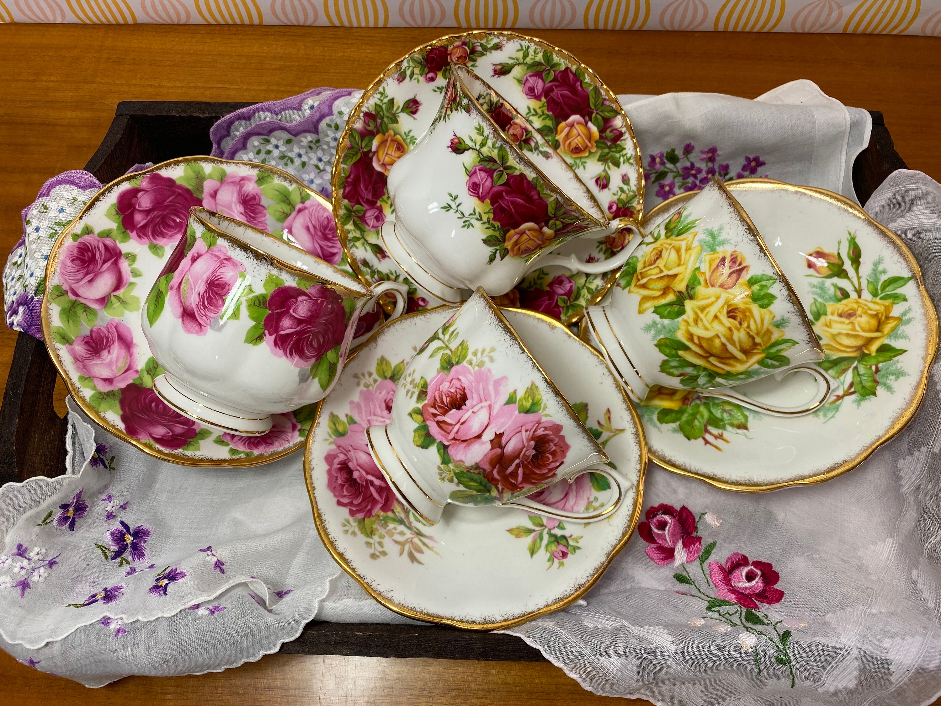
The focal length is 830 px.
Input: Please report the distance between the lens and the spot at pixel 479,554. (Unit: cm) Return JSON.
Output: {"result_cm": 36.2}
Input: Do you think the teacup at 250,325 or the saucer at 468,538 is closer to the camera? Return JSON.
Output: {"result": "teacup"}
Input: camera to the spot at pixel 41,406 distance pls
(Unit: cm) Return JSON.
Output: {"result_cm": 36.7}
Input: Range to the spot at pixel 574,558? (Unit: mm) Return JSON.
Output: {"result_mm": 350}
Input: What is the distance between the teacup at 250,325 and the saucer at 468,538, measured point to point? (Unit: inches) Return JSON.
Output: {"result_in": 5.3}
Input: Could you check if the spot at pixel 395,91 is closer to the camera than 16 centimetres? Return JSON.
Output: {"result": false}
